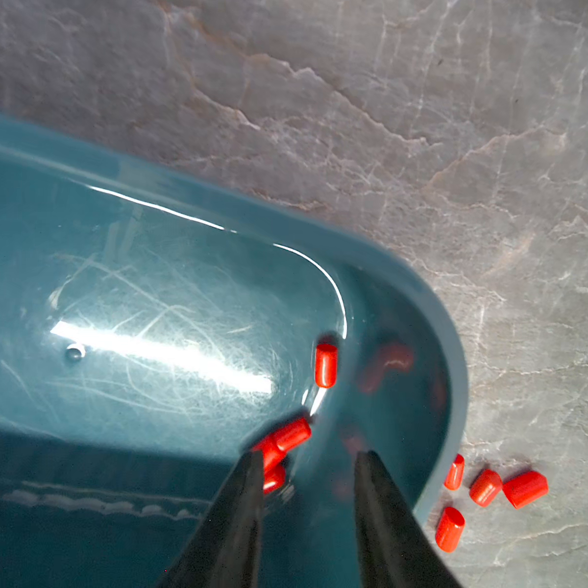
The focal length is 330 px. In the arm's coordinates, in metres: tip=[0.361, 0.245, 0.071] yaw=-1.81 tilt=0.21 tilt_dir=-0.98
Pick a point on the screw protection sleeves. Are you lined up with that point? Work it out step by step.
Screw protection sleeves: pixel (325, 364)
Spot straight below the gripper: (290, 368)
Gap right in the image ≈ 0.016 m
Gap up in the image ≈ 0.004 m
Image right, in the arm's axes = (cos(yaw), sin(yaw)) = (cos(-1.81), sin(-1.81)) = (-0.237, -0.972)
Image up, in the arm's axes = (-sin(yaw), cos(yaw)) = (0.972, -0.237)
Move = gap right · image right + gap up · image up = 0.016 · (-0.237, -0.972) + 0.004 · (0.972, -0.237) = (0.000, -0.017) m
Target = tip + move = (0.361, 0.245) + (0.000, -0.017) = (0.361, 0.228) m
Length of the move = √(0.000² + (-0.017)²) = 0.017 m
Lined up (within 0.02 m)? 0.017 < 0.02, so yes
